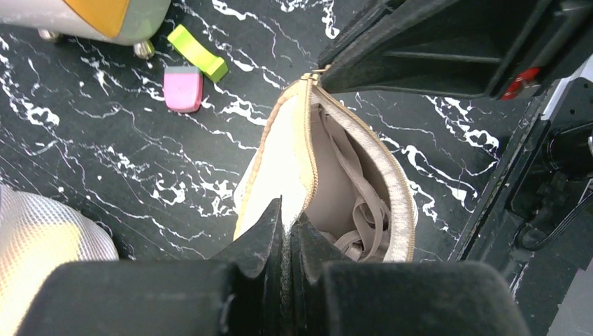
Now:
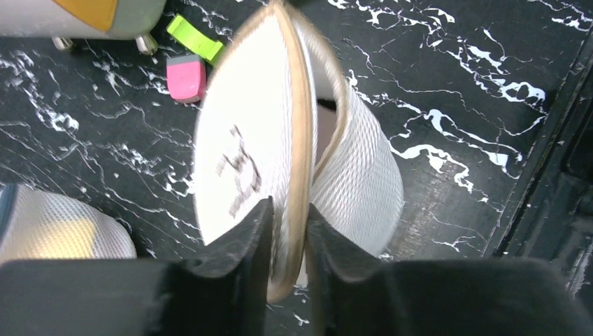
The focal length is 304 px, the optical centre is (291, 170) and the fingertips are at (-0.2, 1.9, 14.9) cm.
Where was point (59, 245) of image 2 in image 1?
[43, 250]
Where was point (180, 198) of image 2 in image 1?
[166, 206]
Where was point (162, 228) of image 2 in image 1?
[146, 235]
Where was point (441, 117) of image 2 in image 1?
[416, 153]
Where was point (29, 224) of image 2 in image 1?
[11, 227]
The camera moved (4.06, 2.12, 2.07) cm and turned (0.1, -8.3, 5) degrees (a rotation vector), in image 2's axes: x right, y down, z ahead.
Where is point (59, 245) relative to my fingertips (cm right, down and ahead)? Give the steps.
Same point in image 1: (43, 250)
Lens distortion: small
Corrected for the turn = (43, 250) rotated by (-0.1, 8.3, -5) degrees = (116, 260)
Shift in x = 116 - 59 = 57 px
Pixels from centre = 116 - 291 = -175 px
Depth = (focal length * move right - pixels from centre * move ahead) / shift = (304 * 4.06 - (-175) * 2.07) / 57 = (1234.24 - (-362.25)) / 57 = 1596.49 / 57 = 28.0 cm
Right of the camera: about -21.7 cm
Down from the camera: about 7.0 cm
From the fingertips = (right, down, depth) - fingertips = (-21.7, 7.0, 28.0) - (-0.2, 1.9, 14.9) = (-21.5, 5.1, 13.1) cm
Between the fingers? no
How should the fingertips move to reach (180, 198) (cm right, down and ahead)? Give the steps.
Same point in image 1: (166, 206)
Lens distortion: small
Corrected for the turn = (166, 206) rotated by (-0.1, 8.3, -5) degrees = (218, 213)
Shift in x = 218 - 180 = 38 px
Pixels from centre = 218 - 291 = -73 px
Depth = (focal length * move right - pixels from centre * move ahead) / shift = (304 * 4.06 - (-73) * 2.07) / 38 = (1234.24 - (-151.11)) / 38 = 1385.35 / 38 = 36.5 cm
Right of the camera: about -13.5 cm
Down from the camera: about 3.3 cm
From the fingertips = (right, down, depth) - fingertips = (-13.5, 3.3, 36.5) - (-0.2, 1.9, 14.9) = (-13.3, 1.4, 21.6) cm
Between the fingers? no
